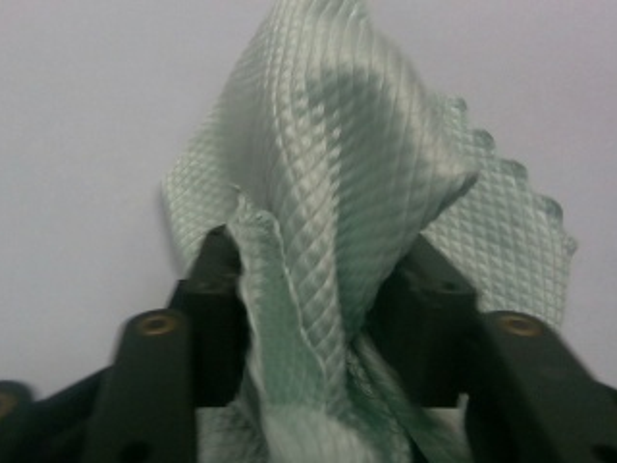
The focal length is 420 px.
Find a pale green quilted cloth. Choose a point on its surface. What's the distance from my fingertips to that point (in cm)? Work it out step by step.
Where the fingertips would meet: at (306, 255), depth ≈ 11.2 cm
Pale green quilted cloth: at (332, 159), depth ≈ 8.7 cm
Forward = object depth - fingertip depth = 8.7 - 11.2 = -2.5 cm
Right of the fingertips ≈ 0.4 cm
Down from the fingertips ≈ -2.1 cm
Total distance = √(forward² + right² + down²) = √((-2.5)² + 0.4² + (-2.1)²) = 3.3 cm
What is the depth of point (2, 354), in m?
0.118
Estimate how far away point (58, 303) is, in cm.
12.4
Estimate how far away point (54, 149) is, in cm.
14.7
